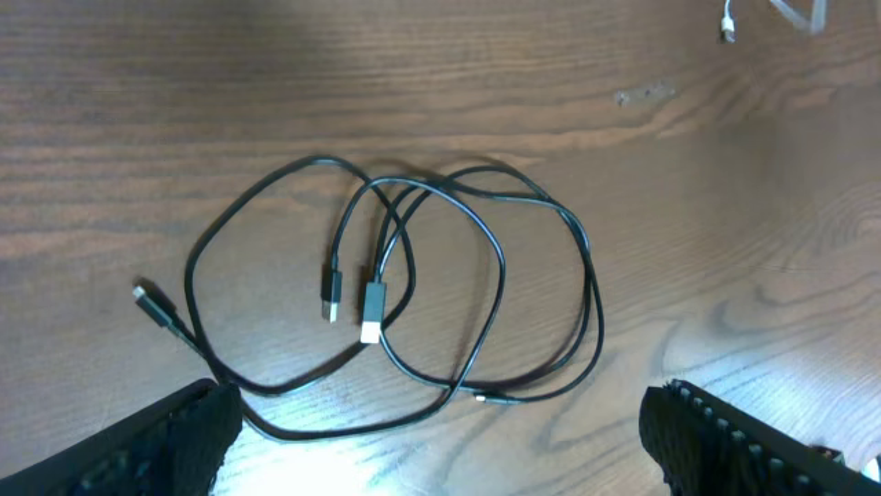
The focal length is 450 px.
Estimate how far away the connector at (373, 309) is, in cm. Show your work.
True span ≈ 4.0 cm
Edges: (370, 341), (376, 282)
Apparent span = √((376 − 370)² + (341 − 282)²) = 59 px
Distance from the camera = focal length × true span ÷ apparent span = 450 × 4.0 ÷ 59 = 30.5 cm
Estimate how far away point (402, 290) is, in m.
0.324
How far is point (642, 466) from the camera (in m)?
0.405
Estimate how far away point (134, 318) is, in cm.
25.7
